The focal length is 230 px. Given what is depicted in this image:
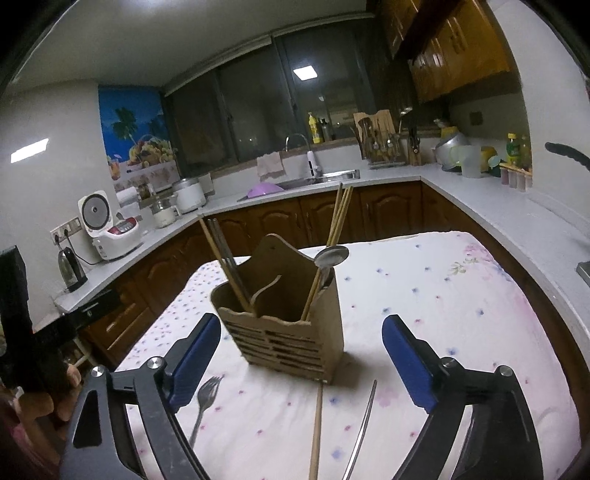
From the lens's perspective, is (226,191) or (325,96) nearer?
(325,96)

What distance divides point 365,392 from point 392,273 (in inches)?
10.69

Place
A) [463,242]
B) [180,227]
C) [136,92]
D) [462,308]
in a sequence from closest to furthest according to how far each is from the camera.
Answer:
[462,308]
[463,242]
[180,227]
[136,92]

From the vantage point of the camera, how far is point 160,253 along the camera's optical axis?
44.61 inches

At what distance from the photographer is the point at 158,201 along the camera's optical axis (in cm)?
142.1

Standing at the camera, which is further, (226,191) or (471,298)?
(226,191)

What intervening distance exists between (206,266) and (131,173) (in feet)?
5.330

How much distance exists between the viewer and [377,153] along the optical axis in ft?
4.598

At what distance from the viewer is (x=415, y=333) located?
295mm

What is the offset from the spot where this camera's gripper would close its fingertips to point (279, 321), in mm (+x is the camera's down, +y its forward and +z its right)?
(36, 109, -22)

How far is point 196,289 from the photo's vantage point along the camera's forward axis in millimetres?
582

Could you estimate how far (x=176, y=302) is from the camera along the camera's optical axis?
0.540 meters

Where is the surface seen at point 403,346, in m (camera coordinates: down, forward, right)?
(0.041, 0.087, 0.046)

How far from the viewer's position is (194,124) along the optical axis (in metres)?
1.915

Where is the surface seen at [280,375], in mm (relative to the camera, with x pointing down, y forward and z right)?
(176, 295, -27)

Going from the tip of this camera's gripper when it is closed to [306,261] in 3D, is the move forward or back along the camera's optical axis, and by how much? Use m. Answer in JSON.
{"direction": "forward", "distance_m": 0.135}

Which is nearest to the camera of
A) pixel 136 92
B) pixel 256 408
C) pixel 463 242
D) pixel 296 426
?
pixel 296 426

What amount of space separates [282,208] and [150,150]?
1581 millimetres

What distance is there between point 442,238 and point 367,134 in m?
1.169

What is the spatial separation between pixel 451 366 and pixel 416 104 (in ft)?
6.660

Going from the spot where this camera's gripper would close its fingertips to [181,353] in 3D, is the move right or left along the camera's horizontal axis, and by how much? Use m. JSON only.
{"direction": "left", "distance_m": 0.049}

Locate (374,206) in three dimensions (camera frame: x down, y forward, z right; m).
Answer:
(-0.263, 1.220, 0.423)

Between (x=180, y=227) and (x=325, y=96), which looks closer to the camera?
(x=180, y=227)

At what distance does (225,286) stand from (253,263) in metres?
0.050

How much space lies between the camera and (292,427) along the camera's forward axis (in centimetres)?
21.5

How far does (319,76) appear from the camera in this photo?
1.499 meters

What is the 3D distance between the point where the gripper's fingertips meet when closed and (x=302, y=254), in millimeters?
140
